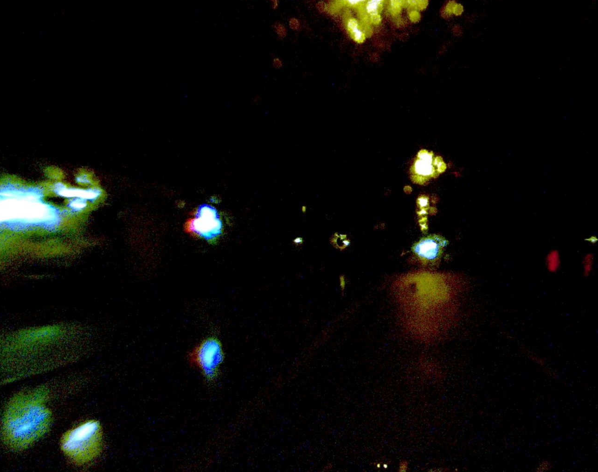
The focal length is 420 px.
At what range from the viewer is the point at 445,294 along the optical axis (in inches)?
470

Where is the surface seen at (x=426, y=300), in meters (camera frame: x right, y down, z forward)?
(3.46, 1.71, 10.69)

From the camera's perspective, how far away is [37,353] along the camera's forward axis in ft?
26.4

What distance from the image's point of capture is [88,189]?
1148 cm

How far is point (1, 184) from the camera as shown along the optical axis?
35.0 feet

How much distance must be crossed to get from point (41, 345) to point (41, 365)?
1.42 m

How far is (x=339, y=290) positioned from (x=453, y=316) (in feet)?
28.7

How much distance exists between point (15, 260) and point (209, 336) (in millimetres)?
5490

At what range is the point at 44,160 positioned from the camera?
34.4 feet

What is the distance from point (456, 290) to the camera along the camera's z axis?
12.8m

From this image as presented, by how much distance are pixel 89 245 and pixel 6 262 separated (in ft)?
6.97

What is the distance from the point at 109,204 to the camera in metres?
14.8

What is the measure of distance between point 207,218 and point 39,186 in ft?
28.3

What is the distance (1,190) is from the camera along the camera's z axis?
11900 millimetres

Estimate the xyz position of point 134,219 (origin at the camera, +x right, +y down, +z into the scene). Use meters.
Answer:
(-5.02, -0.52, 15.75)

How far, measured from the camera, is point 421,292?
1297 centimetres

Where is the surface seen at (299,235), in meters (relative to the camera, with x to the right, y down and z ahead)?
(0.65, -0.05, 38.98)
